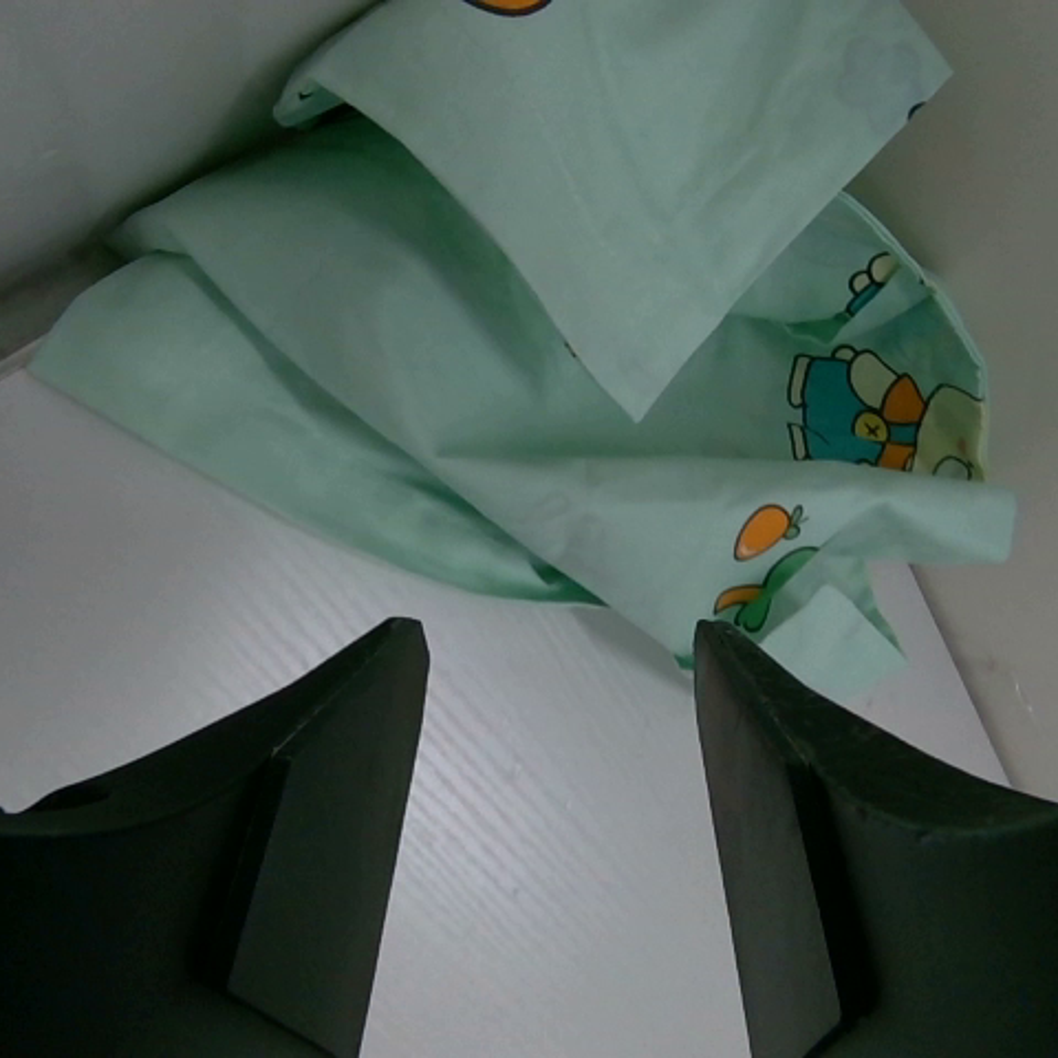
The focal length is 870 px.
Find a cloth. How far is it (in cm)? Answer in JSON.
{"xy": [730, 505], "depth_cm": 24.2}
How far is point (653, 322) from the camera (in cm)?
22.4
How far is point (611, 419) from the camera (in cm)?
24.7
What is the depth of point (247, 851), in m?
0.07
